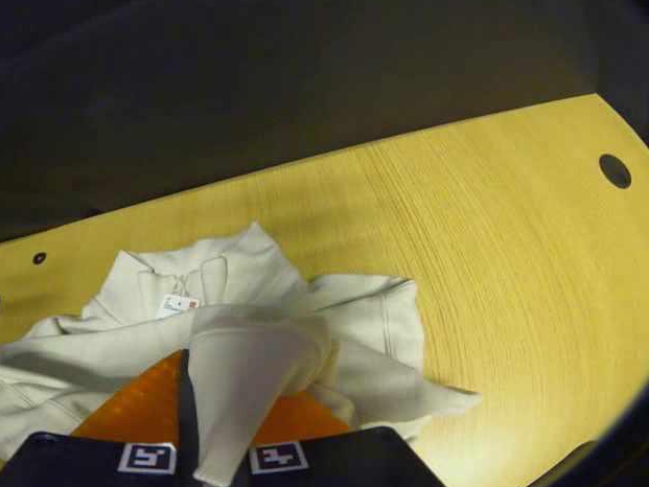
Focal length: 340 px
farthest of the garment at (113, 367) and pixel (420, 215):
pixel (420, 215)
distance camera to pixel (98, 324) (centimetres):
26.3
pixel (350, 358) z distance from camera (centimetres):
22.4
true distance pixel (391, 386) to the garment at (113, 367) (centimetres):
20.2
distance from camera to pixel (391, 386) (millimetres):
210
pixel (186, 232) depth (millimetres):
326
